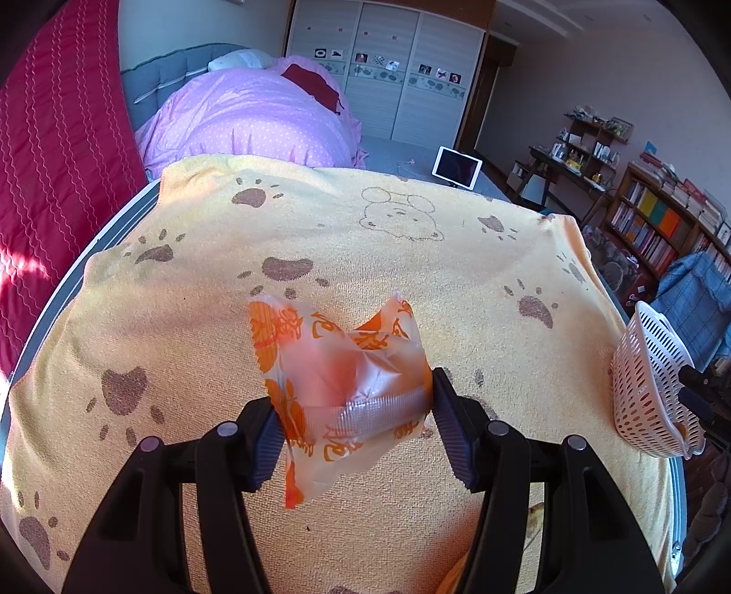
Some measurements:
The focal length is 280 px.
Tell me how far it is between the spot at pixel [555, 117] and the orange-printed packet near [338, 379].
Around 3.928 meters.
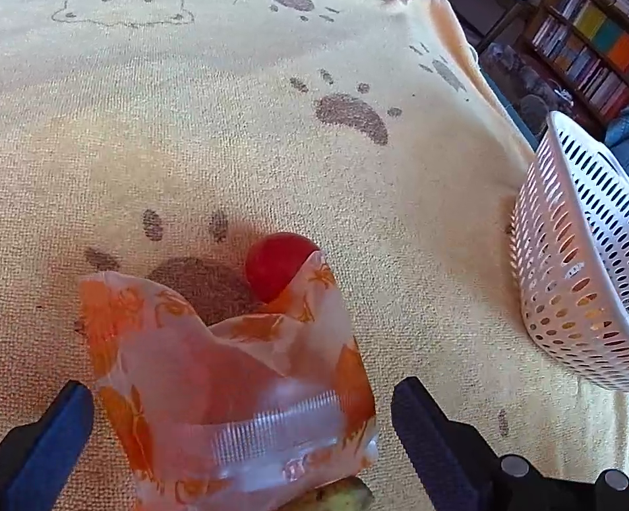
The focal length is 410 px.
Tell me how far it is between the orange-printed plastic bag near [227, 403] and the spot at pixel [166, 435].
Around 0.017 meters.
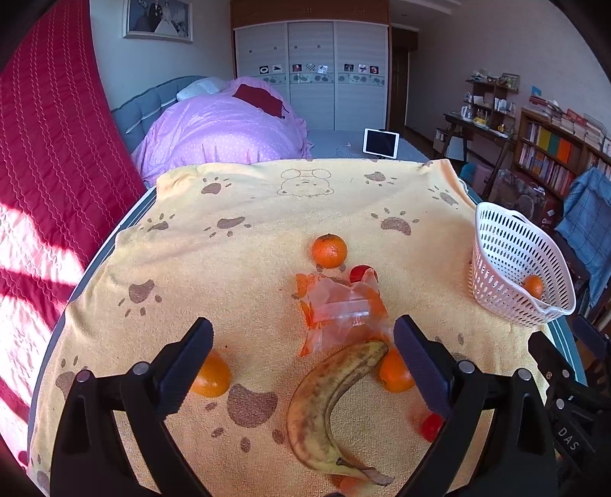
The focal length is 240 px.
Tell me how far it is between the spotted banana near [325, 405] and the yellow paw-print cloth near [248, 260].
Around 0.187 meters.
